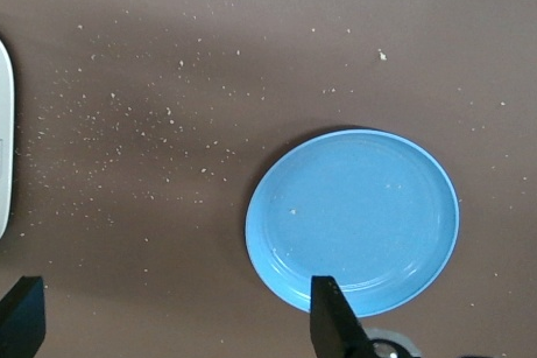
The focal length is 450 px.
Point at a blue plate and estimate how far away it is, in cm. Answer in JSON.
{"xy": [358, 205], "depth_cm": 43.5}
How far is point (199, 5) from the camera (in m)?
0.392
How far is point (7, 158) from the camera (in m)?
0.409
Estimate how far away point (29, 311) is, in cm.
13.8
